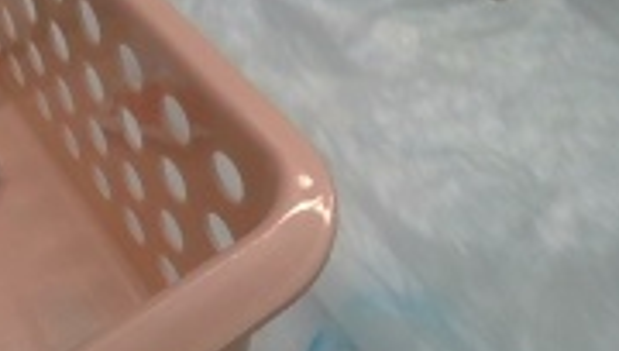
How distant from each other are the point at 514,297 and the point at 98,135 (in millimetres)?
112

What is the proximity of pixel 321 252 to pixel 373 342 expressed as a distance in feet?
0.298

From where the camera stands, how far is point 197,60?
11.6 centimetres

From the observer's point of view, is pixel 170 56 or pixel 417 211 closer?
pixel 170 56

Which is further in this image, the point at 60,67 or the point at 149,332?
the point at 60,67

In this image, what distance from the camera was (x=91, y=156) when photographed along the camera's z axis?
170 mm

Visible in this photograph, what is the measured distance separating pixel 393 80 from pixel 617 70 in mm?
78

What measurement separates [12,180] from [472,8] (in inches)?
6.53

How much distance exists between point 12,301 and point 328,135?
9.9 cm

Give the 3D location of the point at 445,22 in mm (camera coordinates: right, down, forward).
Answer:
(47, -53, 260)

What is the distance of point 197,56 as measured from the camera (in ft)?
0.381

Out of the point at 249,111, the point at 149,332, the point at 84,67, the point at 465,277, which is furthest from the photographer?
the point at 465,277

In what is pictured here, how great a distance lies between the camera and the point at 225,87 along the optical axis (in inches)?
4.43

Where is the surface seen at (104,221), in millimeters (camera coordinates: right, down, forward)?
(-51, 11, 184)

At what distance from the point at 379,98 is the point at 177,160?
11.4cm

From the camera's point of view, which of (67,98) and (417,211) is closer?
(67,98)

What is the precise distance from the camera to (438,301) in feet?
0.628

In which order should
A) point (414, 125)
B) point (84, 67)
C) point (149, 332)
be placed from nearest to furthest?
point (149, 332) < point (84, 67) < point (414, 125)

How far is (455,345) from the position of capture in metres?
0.185

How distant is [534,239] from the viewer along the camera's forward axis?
207 mm

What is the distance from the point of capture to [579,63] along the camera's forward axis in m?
0.254

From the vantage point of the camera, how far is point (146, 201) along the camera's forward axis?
0.153 metres

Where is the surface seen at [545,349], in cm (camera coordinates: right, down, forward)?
(5.7, 4.2, 18.7)
